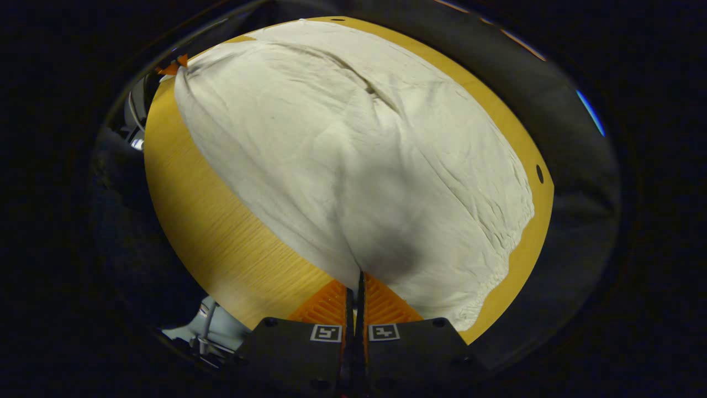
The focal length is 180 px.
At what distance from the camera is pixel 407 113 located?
0.166 metres

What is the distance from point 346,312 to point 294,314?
0.108 feet

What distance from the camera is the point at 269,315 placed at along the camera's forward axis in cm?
14.4

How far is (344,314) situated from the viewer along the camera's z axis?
3.57 inches

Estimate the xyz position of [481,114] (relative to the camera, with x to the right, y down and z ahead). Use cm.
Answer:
(20.4, -16.3, 19.5)

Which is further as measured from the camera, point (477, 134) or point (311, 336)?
point (477, 134)

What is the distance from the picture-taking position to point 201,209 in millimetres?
143

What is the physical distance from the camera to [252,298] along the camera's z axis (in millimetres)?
143

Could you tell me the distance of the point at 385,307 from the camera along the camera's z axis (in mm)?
98

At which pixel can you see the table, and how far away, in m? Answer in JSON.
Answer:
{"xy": [221, 232], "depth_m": 0.145}

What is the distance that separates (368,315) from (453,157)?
0.191m

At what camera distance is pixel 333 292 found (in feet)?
0.399

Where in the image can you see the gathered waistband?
(497,260)

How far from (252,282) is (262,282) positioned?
0.013 meters

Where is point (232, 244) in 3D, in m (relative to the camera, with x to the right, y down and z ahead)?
(-0.125, 0.047, 0.146)

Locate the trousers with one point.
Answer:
(359,155)

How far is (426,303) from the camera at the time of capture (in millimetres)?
160

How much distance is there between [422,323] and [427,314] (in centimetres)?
12.8

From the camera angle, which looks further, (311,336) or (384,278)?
(384,278)

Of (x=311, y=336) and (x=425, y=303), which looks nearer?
(x=311, y=336)
